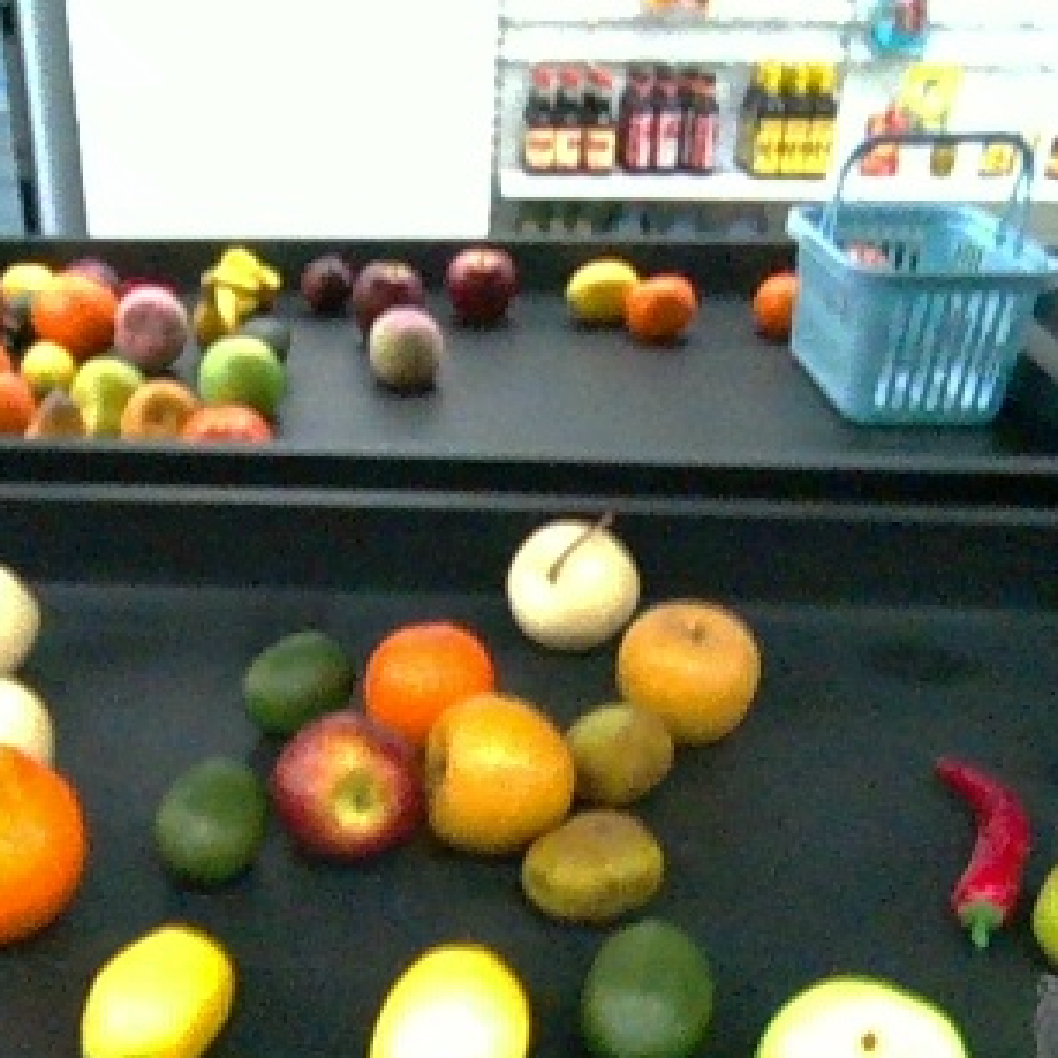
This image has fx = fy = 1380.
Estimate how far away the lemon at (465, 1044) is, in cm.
59.6
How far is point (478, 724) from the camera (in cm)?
74.6
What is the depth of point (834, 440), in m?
1.399
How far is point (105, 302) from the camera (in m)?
1.568
